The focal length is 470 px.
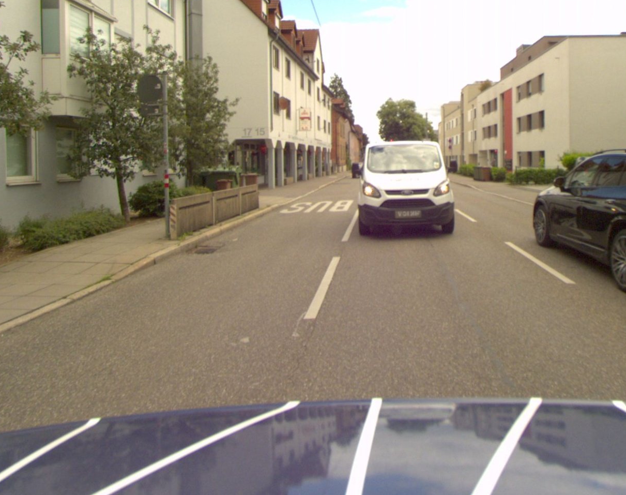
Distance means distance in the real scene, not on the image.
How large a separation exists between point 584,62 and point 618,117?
414cm

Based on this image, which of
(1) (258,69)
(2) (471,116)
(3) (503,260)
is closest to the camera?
(3) (503,260)

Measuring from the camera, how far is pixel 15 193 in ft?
35.8

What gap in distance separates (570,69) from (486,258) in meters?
26.1

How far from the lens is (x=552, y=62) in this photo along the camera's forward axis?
29.7 meters

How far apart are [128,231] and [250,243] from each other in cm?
333

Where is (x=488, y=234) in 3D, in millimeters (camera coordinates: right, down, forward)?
(3928, -274, 10074)

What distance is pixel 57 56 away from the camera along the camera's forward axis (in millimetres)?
10856

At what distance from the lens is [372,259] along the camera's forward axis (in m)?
8.07

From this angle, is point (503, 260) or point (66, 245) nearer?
point (503, 260)

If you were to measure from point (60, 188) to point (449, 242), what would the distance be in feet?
30.6

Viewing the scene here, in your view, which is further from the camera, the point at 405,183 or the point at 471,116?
the point at 471,116

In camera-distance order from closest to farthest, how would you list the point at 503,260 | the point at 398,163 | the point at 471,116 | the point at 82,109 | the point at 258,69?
the point at 503,260, the point at 398,163, the point at 82,109, the point at 258,69, the point at 471,116

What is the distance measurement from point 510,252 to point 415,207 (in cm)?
208

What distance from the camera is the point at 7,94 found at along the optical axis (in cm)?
716

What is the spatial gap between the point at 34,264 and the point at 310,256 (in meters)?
4.43

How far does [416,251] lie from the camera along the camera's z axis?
8.37 meters

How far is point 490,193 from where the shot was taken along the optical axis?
884 inches

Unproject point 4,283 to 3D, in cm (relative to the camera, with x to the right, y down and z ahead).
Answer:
(-428, 43, 760)

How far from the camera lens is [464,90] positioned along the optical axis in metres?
64.1

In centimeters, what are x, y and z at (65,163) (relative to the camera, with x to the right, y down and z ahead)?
(-621, -226, 1293)

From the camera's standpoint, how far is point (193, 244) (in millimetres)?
10095
